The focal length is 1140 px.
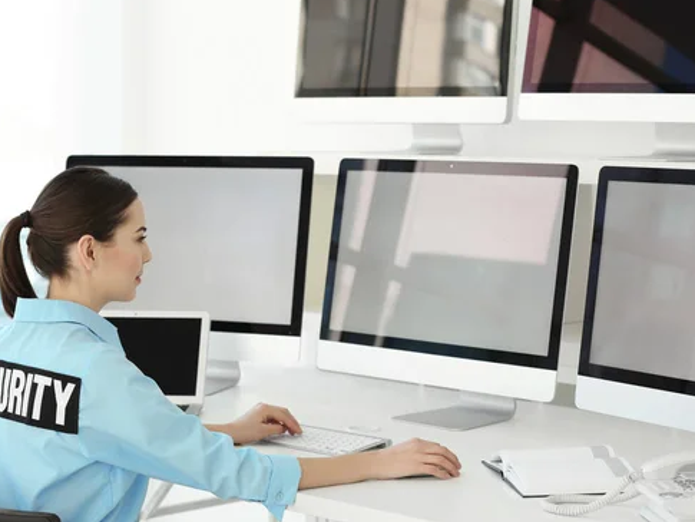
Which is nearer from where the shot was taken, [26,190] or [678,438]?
[678,438]

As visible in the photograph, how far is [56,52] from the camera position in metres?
3.32

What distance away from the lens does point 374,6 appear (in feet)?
7.78

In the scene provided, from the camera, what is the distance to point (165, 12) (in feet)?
10.8

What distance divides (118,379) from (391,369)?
2.39ft

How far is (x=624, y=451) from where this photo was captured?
1.91 metres

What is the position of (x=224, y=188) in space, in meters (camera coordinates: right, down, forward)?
(-0.25, -0.15, 2.29)

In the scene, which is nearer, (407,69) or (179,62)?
(407,69)

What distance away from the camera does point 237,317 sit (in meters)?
2.26

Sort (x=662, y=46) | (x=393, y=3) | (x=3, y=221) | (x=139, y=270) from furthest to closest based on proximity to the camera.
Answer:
(x=3, y=221) → (x=393, y=3) → (x=662, y=46) → (x=139, y=270)

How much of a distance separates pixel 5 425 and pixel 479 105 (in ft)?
3.73

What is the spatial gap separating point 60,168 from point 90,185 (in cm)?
183

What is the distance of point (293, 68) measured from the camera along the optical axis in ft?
8.20

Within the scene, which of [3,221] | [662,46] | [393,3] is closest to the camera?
[662,46]

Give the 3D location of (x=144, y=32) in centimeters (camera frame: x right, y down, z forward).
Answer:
(-59, -67, 333)

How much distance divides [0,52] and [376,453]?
2041mm

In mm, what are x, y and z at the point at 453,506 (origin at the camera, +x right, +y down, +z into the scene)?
(144, 333, 1540)

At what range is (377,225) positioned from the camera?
84.6 inches

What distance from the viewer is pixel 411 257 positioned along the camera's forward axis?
211cm

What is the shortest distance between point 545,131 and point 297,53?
568 mm

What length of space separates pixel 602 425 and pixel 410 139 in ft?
3.00

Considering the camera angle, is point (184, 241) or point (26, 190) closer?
point (184, 241)

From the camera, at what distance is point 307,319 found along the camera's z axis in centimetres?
276
